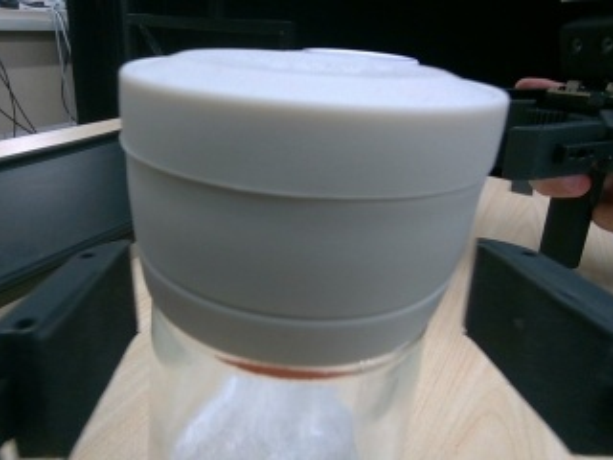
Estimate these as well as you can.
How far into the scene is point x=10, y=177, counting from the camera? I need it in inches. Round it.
14
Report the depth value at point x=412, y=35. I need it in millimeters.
1030
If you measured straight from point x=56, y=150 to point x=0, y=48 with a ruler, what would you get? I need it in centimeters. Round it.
137
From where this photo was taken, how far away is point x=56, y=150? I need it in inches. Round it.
16
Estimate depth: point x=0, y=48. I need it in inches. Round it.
54
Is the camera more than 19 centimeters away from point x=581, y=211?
yes
